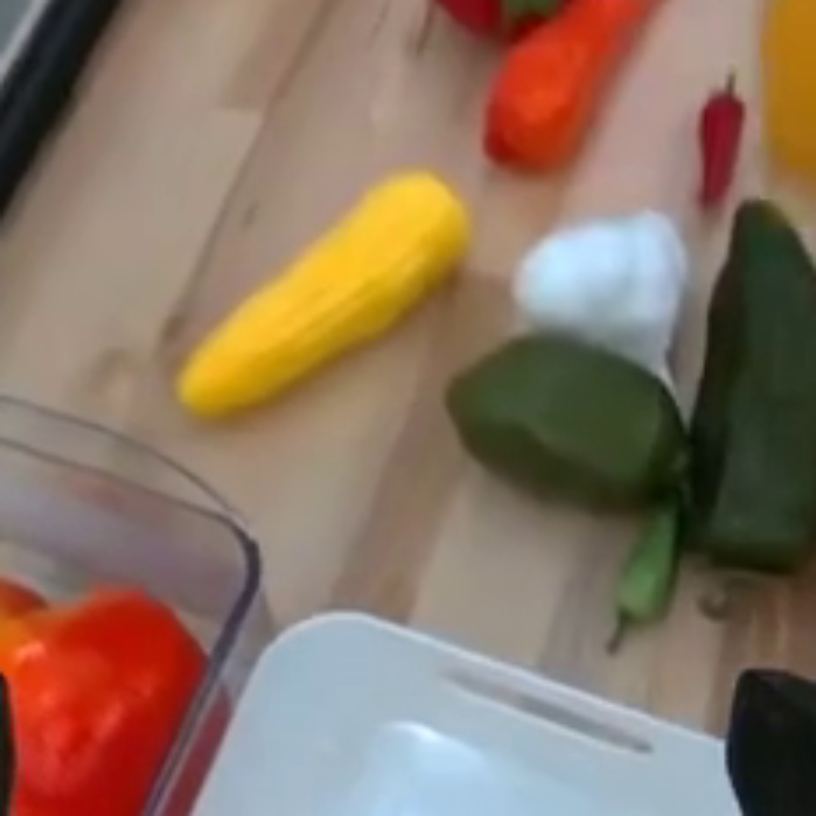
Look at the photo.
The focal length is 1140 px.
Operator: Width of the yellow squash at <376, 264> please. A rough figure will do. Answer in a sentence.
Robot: That'd be about 34 mm.
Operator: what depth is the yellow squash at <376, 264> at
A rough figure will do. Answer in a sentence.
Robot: The depth is 392 mm.
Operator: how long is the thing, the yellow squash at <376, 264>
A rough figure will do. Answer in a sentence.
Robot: It's about 116 mm long.
